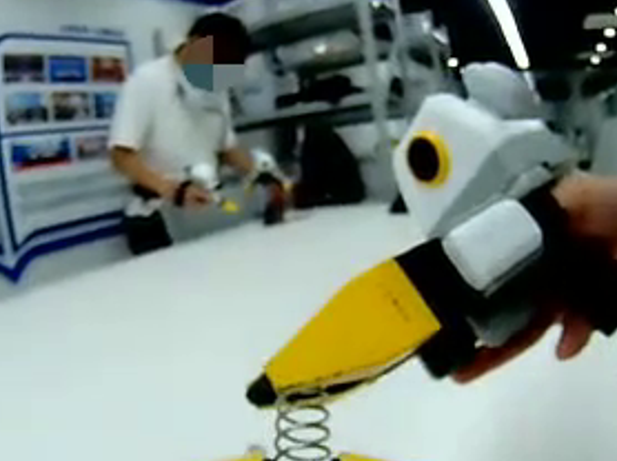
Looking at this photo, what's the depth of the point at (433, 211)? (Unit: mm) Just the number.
225
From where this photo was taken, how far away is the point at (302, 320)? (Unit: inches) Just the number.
25.1
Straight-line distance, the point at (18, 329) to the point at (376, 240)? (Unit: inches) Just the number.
32.2
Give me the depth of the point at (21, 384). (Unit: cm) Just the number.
49.0
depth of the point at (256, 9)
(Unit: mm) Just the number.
2576
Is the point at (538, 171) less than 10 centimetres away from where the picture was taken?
nope
